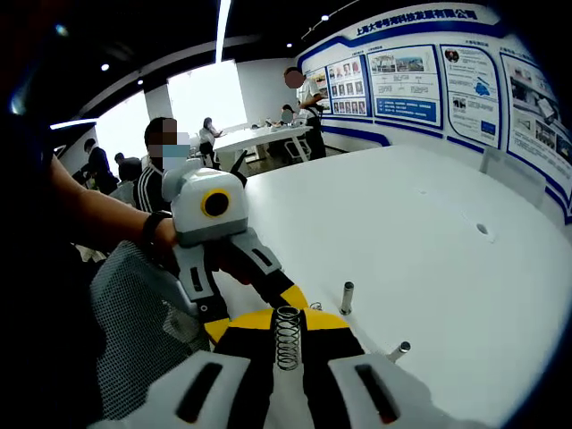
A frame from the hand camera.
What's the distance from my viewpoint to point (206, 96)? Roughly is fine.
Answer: 11 feet
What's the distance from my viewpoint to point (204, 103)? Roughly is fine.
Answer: 11 feet
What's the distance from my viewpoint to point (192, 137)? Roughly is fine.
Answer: 12 feet
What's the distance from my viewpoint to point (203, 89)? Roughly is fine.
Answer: 10 feet
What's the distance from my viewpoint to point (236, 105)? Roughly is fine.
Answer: 12 feet
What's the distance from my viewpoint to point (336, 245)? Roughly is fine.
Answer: 1 foot
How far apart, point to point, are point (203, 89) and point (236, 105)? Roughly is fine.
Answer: 3 feet
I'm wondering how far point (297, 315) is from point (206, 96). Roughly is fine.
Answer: 16 feet
